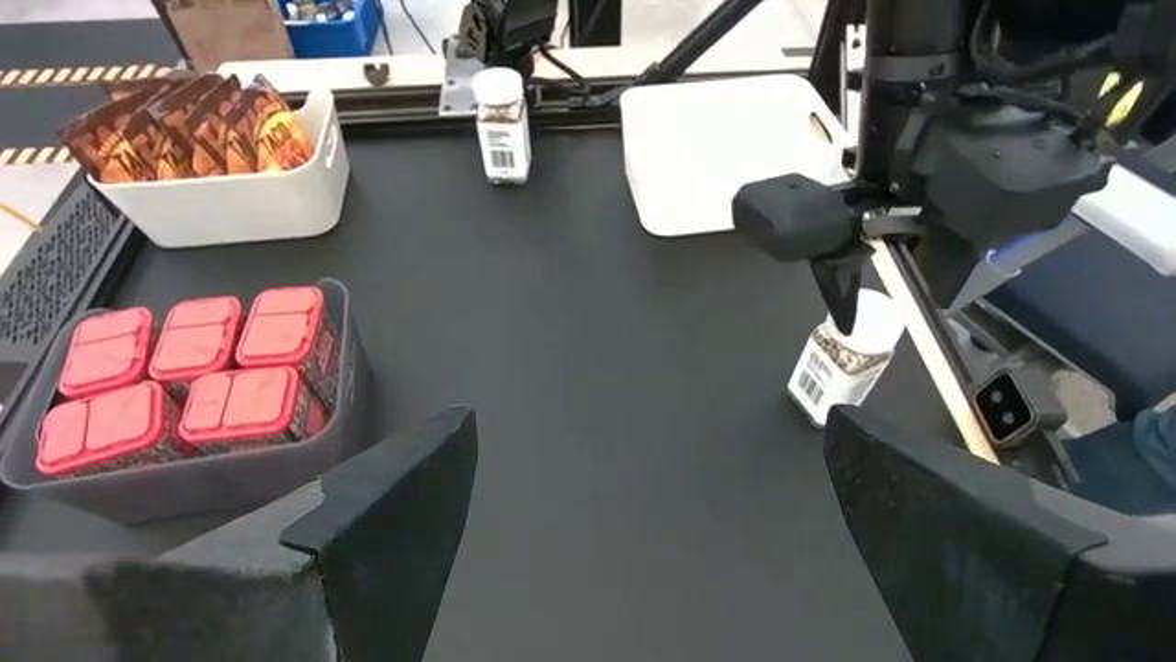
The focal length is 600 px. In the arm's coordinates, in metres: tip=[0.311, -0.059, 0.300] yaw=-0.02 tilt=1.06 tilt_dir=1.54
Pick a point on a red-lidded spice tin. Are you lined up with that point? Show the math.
Red-lidded spice tin: pixel (107, 355)
Where the gripper would land if it went straight down: below the image
Error right in the image ≈ -0.327 m
Error up in the image ≈ 0.186 m
Image right, in the arm's axes = (cos(yaw), sin(yaw)) = (cos(-0.02), sin(-0.02)) = (1.000, -0.020)
Image up, in the arm's axes = (-sin(yaw), cos(yaw)) = (0.020, 1.000)
Move = error right · image right + error up · image up = -0.327 · (1.000, -0.020) + 0.186 · (0.020, 1.000) = (-0.323, 0.193) m
Goal = tip + move = (0.311, -0.059) + (-0.323, 0.193) = (-0.012, 0.134) m
Distance to move = √((-0.323)² + 0.193²) = 0.376 m
Lined up (within 0.02 m)? 0.376 ≥ 0.02, so no
